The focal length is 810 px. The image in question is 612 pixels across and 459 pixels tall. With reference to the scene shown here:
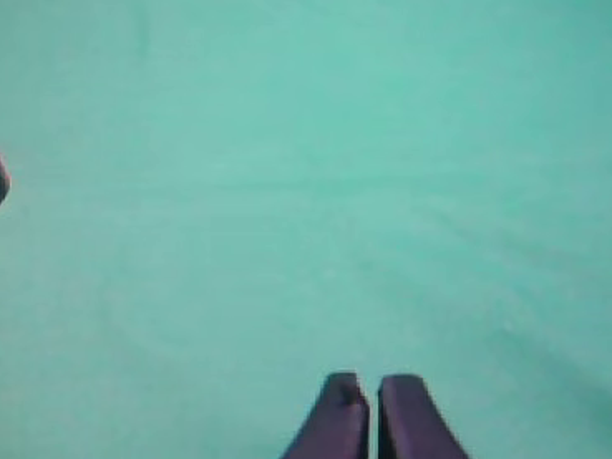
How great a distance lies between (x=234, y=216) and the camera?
0.37 metres

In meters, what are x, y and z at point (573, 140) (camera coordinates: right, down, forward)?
(0.128, -0.043, 0.379)

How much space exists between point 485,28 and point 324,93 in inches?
4.35

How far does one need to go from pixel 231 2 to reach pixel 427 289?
11.22 inches

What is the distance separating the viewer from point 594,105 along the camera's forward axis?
39.9 centimetres

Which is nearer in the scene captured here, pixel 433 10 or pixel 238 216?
pixel 238 216

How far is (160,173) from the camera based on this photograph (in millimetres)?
396

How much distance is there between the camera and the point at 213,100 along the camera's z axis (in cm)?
44.0

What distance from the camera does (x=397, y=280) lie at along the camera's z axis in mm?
326

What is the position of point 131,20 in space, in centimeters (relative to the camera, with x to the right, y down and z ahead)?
(-10.9, -13.2, 52.0)

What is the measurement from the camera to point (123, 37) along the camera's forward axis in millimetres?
504

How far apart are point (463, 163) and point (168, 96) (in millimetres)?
169

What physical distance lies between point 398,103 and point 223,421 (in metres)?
0.20

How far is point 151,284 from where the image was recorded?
33.9 cm

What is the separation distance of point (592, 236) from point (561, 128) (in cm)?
7.7

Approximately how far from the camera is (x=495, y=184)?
36.3 cm

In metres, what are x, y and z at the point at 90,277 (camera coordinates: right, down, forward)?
(-0.088, 0.019, 0.346)

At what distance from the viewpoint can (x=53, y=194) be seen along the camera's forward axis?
1.282 feet

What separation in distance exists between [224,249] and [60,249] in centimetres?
7.2

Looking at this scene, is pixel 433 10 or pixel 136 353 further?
pixel 433 10

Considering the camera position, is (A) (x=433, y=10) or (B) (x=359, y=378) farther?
(A) (x=433, y=10)
